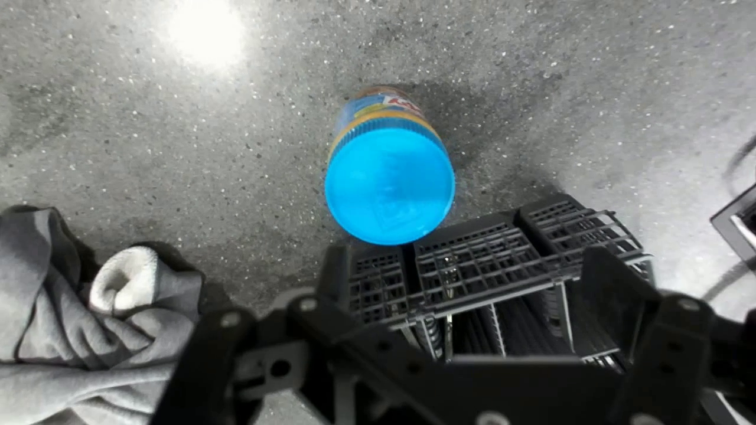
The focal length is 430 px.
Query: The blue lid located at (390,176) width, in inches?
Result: 2.7
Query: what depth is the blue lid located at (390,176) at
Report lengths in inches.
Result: 8.8
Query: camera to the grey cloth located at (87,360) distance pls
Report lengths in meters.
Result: 0.342
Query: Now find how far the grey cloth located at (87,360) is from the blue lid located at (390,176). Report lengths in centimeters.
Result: 29.6
